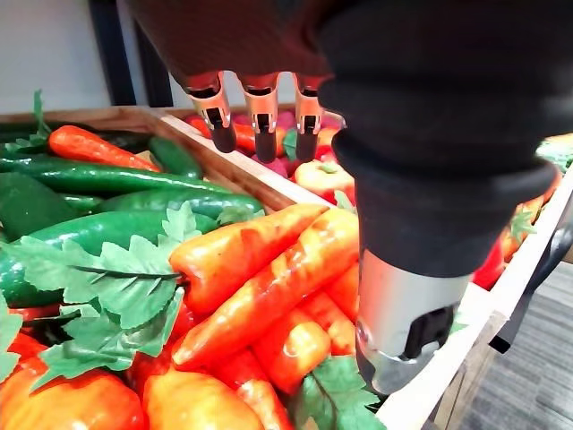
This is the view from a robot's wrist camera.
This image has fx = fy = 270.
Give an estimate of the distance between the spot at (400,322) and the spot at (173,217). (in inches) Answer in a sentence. The spot at (173,217) lies at a distance from the spot at (400,322) of about 6.5 inches.
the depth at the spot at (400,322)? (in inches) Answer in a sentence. The spot at (400,322) appears at a camera distance of 2.6 inches.
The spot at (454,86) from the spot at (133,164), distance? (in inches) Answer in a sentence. The distance from the spot at (454,86) to the spot at (133,164) is 13.3 inches.
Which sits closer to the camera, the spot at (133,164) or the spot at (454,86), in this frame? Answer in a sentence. Between the spot at (133,164) and the spot at (454,86), the one more in the foreground is the spot at (454,86).
